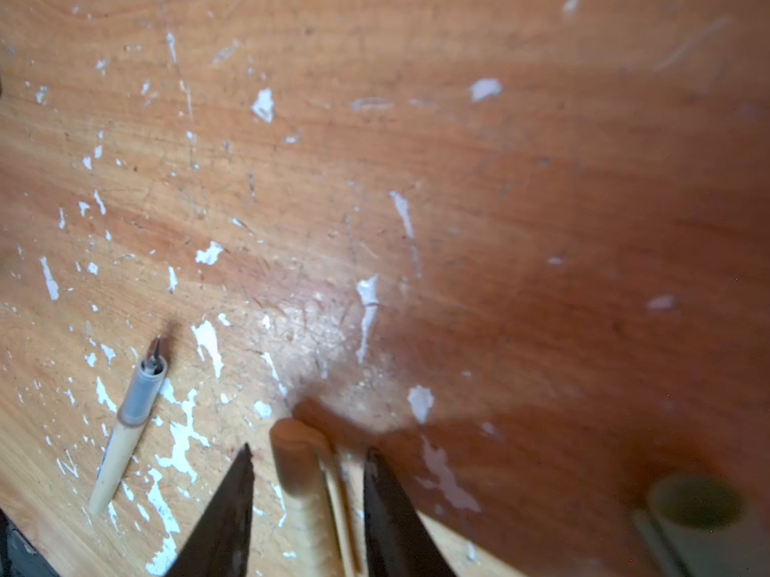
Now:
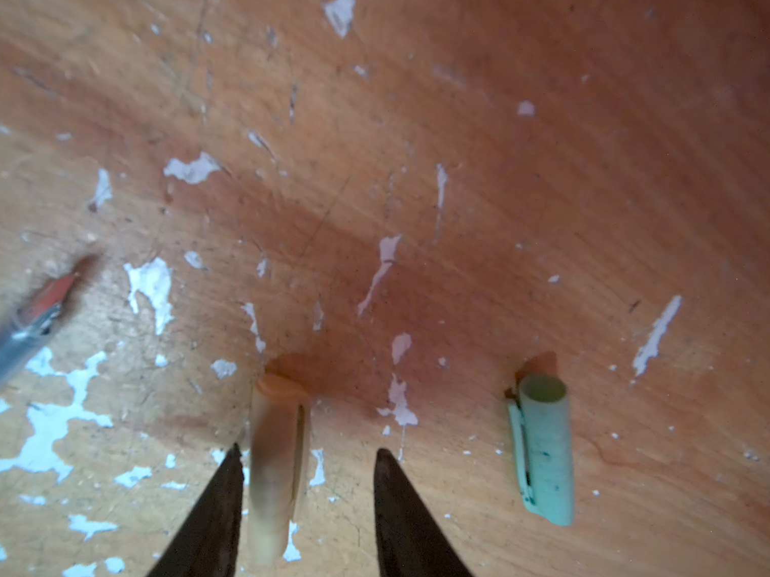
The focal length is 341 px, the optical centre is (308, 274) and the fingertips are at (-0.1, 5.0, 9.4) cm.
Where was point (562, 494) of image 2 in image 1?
out of view
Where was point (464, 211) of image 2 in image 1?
[444, 233]
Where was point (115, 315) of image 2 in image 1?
[194, 363]
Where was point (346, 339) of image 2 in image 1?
[355, 389]
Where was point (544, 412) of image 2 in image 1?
[708, 549]
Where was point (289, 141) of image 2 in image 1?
[257, 215]
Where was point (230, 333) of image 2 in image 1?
[260, 379]
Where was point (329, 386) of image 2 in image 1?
[353, 439]
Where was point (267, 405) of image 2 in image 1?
[276, 445]
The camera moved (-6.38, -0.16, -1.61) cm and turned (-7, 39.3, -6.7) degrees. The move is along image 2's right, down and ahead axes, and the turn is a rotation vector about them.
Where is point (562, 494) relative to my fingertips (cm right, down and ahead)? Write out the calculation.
Match in image 1: out of view, so can't triangulate
Depth: about 11.5 cm
Right of the camera: about 8.6 cm
Down from the camera: about 7.0 cm
From the fingertips = (right, down, depth) - fingertips = (8.6, 7.0, 11.5) - (-0.1, 5.0, 9.4) = (8.7, 2.0, 2.1) cm
If I closed now, would that point be between the fingertips? no
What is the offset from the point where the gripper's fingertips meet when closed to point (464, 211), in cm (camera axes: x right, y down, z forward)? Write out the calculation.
Match in image 1: (444, 233)
Lens distortion: small
Without the rotation = (444, 233) rotated by (7, -39.3, 6.7) degrees = (207, 192)
Shift in x = 207 - 464 = -257 px
Pixels from centre = 207 - 308 = -101 px
Depth = (focal length * move right - pixels from centre * move ahead) / shift = (341 * (-6.38) - (-101) * (-1.61)) / (-257) = (-2175.58 - 162.61) / (-257) = -2338.19 / (-257) = 9.1 cm
Right of the camera = (x - centre x) * depth / focal length = (464 - 308) * 9.1 / 341 = 4.2 cm
Down from the camera = (y - centre y) * depth / focal length = (211 - 274) * 9.1 / 341 = -1.7 cm
From the fingertips = (right, down, depth) - fingertips = (4.2, -1.7, 9.1) - (-0.1, 5.0, 9.4) = (4.3, -6.7, -0.3) cm
If I closed now, would that point be between the fingertips? no
